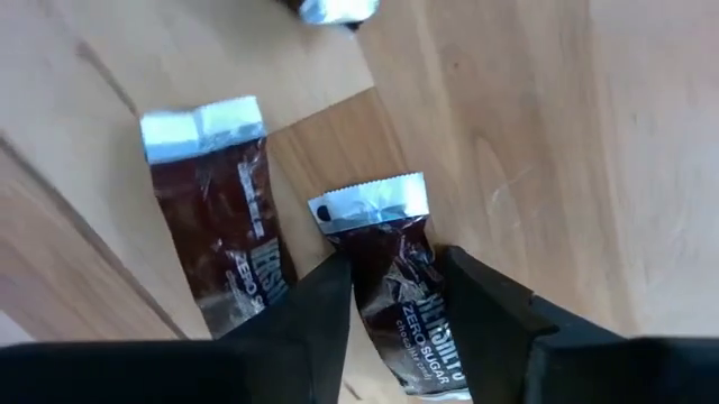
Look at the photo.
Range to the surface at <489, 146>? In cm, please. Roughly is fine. around 10 cm
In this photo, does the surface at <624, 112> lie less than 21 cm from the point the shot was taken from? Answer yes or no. yes
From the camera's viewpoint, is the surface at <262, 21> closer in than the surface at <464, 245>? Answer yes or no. yes
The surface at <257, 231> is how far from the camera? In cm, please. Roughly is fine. around 9 cm
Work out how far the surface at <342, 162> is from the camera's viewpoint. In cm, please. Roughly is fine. around 10 cm
